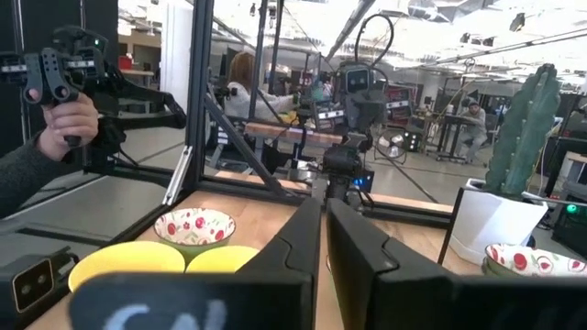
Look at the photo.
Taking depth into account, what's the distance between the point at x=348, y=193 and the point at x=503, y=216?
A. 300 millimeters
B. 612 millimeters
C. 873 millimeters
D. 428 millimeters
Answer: A
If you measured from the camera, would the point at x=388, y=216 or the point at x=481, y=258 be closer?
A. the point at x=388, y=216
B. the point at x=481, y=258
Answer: B
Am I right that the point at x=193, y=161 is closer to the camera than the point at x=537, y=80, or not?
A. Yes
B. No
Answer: B
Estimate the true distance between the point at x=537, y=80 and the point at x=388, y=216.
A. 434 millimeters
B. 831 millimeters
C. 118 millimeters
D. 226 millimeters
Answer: A
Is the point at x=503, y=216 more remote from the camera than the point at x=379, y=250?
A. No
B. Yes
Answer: B
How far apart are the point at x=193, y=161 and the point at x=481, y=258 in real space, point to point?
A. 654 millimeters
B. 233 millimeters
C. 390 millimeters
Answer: A
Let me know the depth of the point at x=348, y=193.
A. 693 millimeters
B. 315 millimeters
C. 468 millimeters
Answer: A
